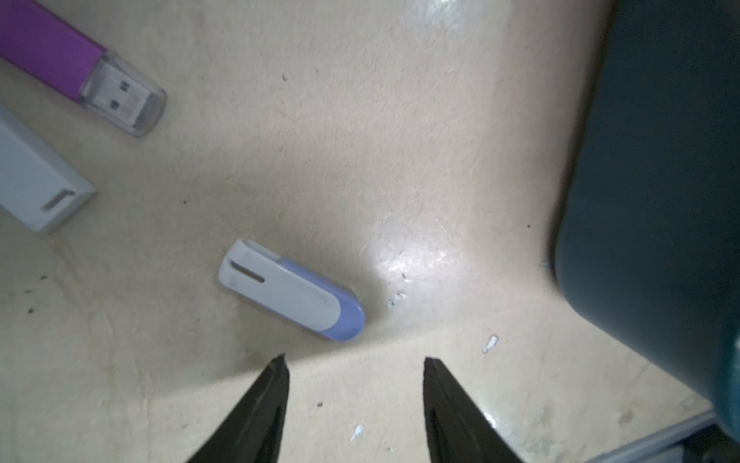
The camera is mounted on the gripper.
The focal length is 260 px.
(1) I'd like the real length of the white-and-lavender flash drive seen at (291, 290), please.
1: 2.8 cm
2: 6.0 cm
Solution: 2
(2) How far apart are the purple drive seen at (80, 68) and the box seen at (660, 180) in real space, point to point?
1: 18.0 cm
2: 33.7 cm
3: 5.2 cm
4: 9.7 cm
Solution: 1
